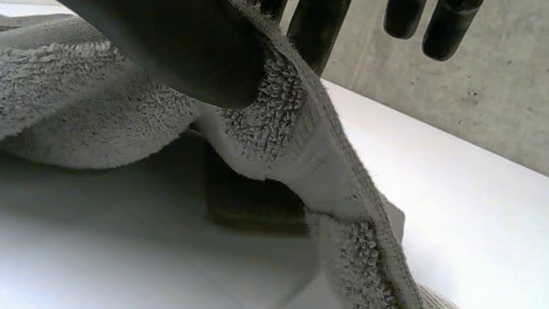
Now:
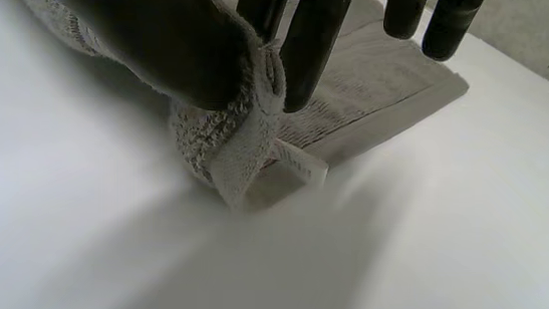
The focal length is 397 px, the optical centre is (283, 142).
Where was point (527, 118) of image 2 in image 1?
out of view
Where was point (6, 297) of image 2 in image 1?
out of view
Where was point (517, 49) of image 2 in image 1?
[545, 164]
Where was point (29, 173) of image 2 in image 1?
out of view
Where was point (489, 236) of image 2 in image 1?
out of view
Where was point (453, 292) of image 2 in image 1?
out of view
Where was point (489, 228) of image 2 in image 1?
out of view
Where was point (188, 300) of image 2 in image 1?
out of view
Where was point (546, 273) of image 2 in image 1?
out of view
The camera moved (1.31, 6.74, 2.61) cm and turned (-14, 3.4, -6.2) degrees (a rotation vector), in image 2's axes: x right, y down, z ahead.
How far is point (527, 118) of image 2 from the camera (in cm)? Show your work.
Match in image 1: out of view, so can't triangulate
Depth by eye ≈ 44.7 cm
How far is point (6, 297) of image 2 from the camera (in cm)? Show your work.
Match in image 1: out of view, so can't triangulate
Depth by eye ≈ 17.7 cm
